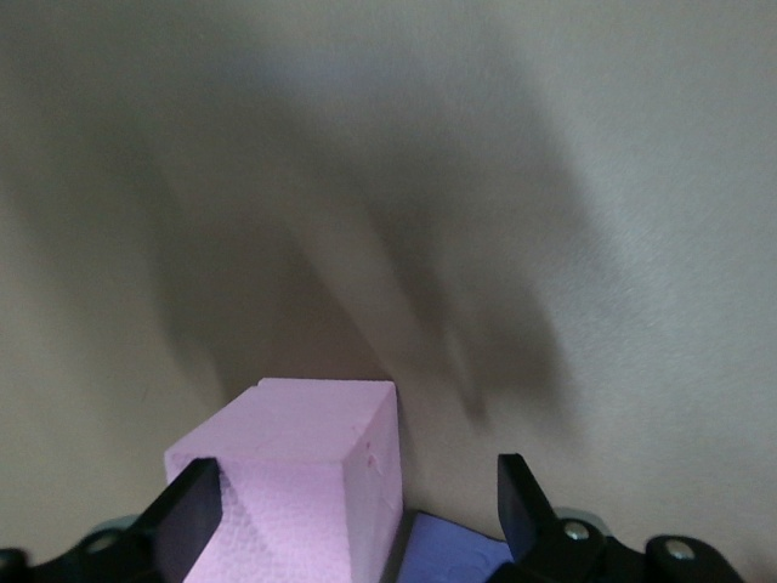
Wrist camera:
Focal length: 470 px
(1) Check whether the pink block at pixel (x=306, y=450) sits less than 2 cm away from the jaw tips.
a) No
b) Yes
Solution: a) No
